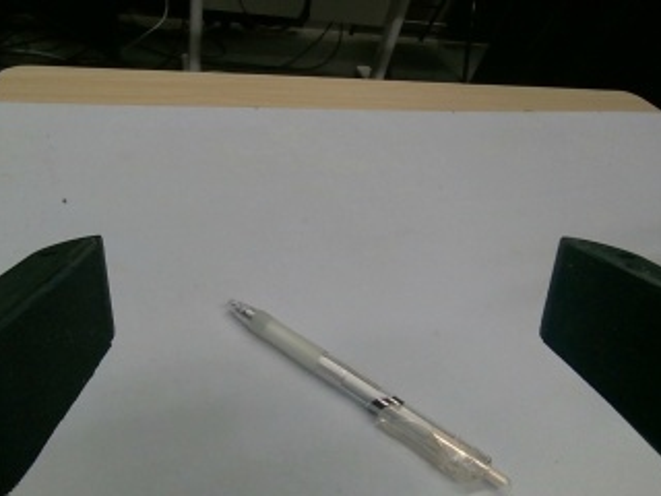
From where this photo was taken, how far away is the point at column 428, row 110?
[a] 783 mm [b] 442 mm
b
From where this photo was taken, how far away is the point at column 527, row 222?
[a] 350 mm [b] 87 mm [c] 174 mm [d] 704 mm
a
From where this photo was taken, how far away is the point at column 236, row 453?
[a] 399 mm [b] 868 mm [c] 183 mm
c
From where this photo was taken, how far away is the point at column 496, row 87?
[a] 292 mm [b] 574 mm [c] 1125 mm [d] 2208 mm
b
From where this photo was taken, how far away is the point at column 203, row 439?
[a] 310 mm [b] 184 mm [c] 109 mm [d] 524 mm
b
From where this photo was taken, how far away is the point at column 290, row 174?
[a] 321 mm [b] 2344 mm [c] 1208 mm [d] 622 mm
a
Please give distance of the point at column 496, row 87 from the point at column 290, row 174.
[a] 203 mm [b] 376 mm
b
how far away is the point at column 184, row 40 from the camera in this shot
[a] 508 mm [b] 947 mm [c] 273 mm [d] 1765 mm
d
